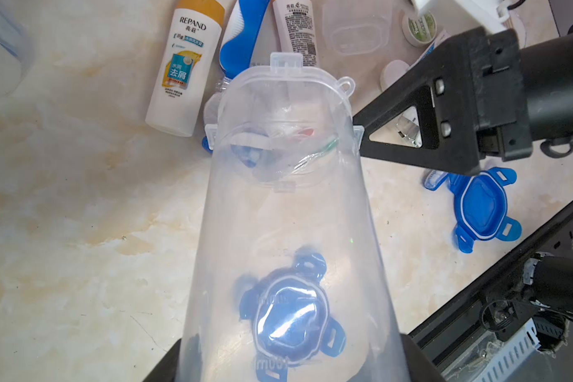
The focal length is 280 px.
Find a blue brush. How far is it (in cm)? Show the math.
Position in the image: (244, 31)
Edge pixels: (226, 28), (257, 38)
Size in pixels = sqrt((257 - 226)**2 + (38 - 28)**2) = 33 px
Physical size ~ 3.0 cm
Distance = focal length * physical size / size in pixels = 280 * 3.0 / 33 = 25.5 cm
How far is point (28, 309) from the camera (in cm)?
21.9
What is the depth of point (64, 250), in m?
0.227
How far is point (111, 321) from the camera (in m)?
0.236
